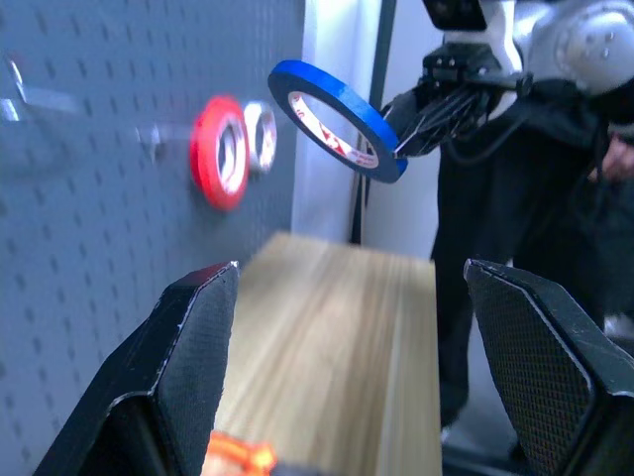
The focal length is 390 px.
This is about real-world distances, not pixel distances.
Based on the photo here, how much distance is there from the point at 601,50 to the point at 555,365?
333 millimetres

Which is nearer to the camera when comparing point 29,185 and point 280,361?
point 29,185

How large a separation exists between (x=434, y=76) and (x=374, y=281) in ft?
1.116

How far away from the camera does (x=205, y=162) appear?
0.380 m

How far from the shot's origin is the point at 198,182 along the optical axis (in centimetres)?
39.4

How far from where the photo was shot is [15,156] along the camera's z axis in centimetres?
21.2

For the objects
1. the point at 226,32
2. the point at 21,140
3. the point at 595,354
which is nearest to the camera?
the point at 595,354

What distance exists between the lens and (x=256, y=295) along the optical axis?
1.668ft

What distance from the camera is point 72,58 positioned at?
0.235 m

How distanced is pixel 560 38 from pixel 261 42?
33.4 cm

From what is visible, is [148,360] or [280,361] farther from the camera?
[280,361]

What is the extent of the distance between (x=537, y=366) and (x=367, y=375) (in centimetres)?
35.0

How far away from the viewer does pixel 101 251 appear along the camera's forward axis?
289mm

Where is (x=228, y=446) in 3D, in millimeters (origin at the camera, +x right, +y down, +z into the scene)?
(-69, 163, 307)

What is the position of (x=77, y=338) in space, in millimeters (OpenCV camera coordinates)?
(-174, 72, 283)

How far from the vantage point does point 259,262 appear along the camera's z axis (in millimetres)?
586

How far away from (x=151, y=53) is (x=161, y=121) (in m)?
0.052

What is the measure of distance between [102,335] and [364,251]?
438 mm

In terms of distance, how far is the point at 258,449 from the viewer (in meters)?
0.307

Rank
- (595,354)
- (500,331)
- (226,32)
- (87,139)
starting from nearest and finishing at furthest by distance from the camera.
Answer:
(595,354) < (500,331) < (87,139) < (226,32)

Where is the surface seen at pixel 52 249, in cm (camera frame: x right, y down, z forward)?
(-16.9, 0.6, 24.7)

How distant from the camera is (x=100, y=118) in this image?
264 millimetres
